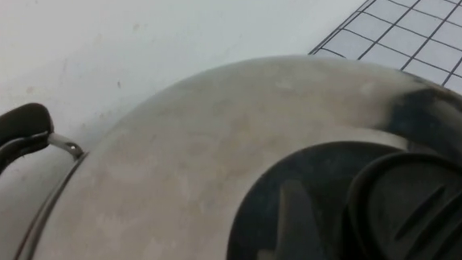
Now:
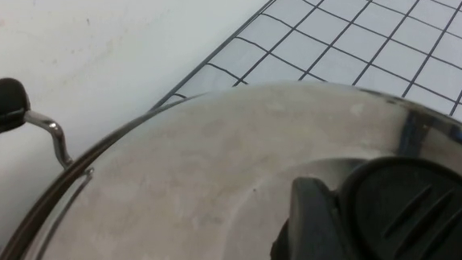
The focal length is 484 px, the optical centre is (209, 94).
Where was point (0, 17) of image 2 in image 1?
[29, 83]
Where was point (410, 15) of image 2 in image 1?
[456, 73]
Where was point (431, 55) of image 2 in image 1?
out of view
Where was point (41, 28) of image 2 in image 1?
[70, 92]
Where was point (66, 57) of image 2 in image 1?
[95, 120]
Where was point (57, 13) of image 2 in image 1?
[87, 76]
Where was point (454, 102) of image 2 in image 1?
out of view
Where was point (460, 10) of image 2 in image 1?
out of view
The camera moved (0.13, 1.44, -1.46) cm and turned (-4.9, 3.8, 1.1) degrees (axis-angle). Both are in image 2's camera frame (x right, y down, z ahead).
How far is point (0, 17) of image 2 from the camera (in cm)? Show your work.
In image 1: (29, 83)
Lens distortion: small
Corrected for the turn = (29, 83) rotated by (4.9, -3.8, -1.1) degrees = (-10, 44)
Shift in y = 44 - 17 = 27 px
Pixels from centre = 44 - 94 = -50 px
Depth = (focal length * move down - pixels from centre * move ahead) / shift = (484 * 1.44 - (-50) * (-1.46)) / 27 = (696.96 - 73) / 27 = 623.96 / 27 = 23.1 cm
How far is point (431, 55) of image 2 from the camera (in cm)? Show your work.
In image 1: out of view, so can't triangulate
Depth by eye ~ 46.5 cm
